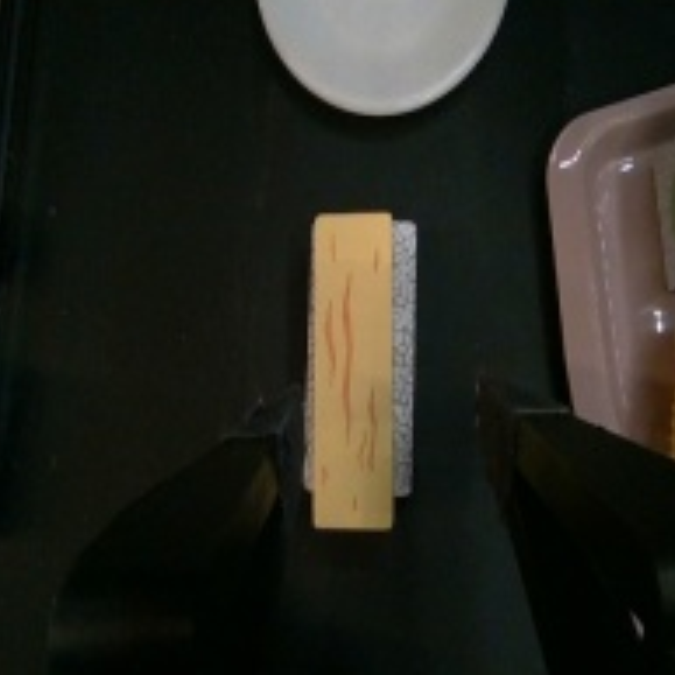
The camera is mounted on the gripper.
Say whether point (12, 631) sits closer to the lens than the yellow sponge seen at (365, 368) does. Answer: no
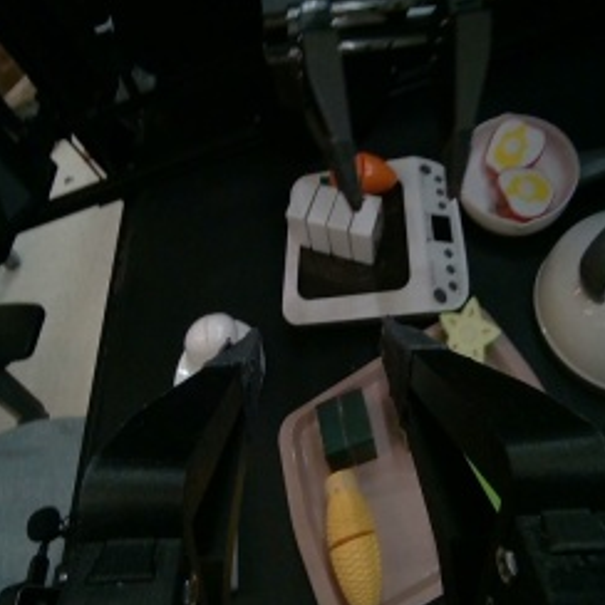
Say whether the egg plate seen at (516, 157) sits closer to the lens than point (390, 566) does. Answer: no
